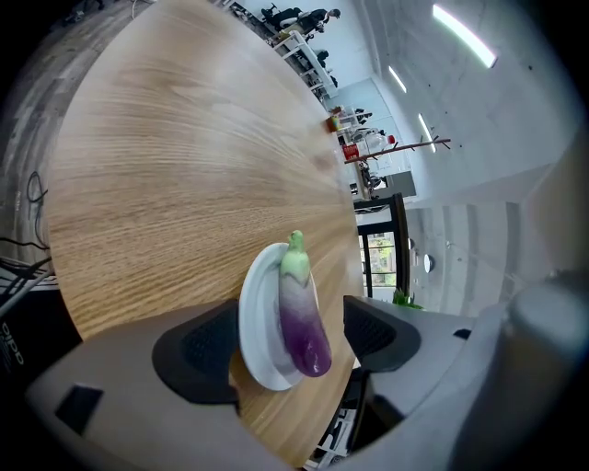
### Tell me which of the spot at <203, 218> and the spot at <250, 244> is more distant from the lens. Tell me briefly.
The spot at <250, 244>, I'd say.

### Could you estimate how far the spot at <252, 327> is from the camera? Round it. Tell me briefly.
Roughly 9 cm.

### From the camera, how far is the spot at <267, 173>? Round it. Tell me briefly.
Approximately 15 cm.

